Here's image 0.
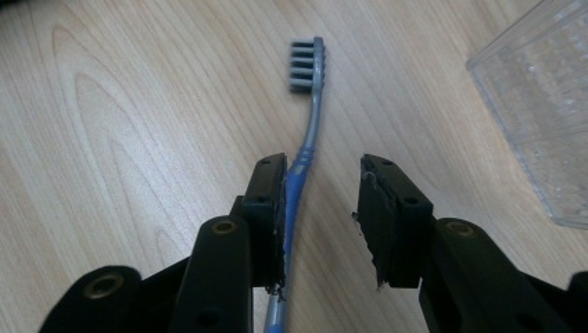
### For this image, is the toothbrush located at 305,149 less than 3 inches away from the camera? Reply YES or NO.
NO

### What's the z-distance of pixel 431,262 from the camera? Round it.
3 inches

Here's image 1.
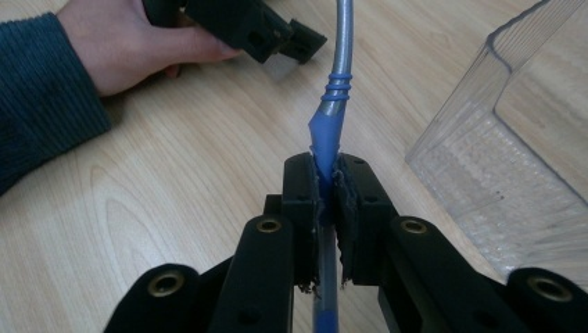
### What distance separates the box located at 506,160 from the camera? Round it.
5 inches

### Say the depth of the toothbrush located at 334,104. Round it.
4 inches

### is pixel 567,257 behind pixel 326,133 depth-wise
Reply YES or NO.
YES

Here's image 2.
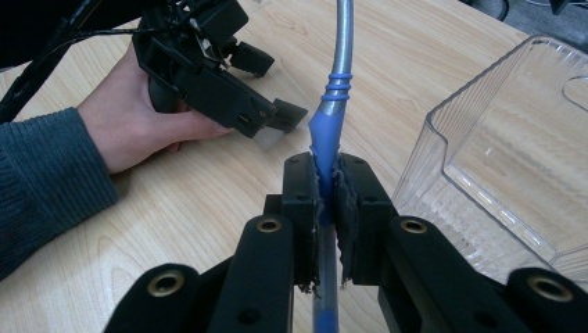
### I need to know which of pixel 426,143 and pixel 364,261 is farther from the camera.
Pixel 426,143

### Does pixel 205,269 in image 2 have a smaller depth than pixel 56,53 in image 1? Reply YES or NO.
NO

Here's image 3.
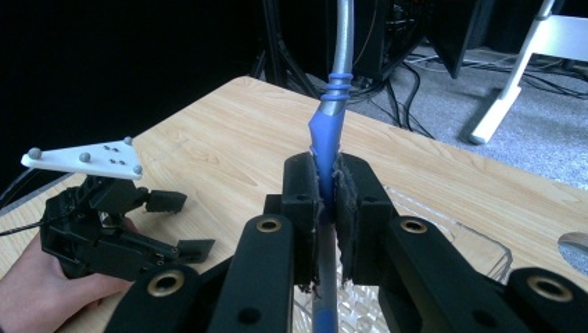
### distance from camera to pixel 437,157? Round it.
15 inches

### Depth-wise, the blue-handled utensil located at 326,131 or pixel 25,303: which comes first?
The blue-handled utensil located at 326,131

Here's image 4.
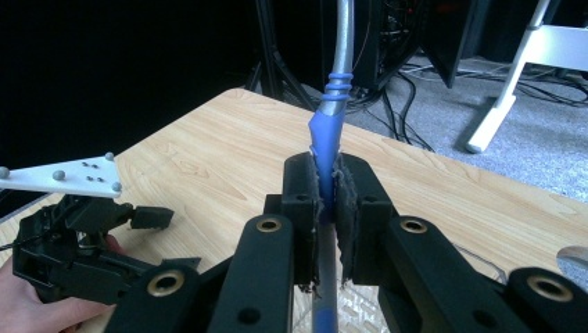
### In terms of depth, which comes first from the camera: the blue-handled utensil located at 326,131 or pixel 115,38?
The blue-handled utensil located at 326,131

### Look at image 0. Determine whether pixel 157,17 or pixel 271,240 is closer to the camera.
Pixel 271,240

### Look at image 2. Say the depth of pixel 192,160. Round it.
10 inches

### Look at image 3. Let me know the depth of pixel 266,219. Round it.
3 inches

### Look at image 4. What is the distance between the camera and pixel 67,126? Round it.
35 inches

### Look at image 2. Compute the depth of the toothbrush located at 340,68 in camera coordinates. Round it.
4 inches

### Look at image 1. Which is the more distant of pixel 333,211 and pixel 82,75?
Pixel 82,75

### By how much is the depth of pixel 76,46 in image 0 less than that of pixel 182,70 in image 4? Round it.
40 inches

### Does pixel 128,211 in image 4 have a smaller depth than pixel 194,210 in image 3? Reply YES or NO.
YES

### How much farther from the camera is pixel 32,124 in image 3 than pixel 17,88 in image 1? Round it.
26 inches

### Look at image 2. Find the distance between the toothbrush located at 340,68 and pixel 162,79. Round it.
6 inches

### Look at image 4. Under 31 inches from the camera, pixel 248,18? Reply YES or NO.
NO

